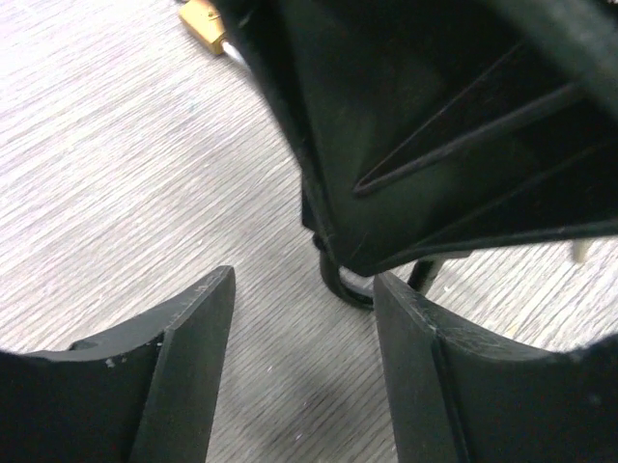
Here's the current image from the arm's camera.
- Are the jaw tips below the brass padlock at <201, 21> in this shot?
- yes
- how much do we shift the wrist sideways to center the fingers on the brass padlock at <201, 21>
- left by 2.7 in
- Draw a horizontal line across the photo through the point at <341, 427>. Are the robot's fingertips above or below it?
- above
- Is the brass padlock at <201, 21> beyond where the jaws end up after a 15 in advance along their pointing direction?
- no
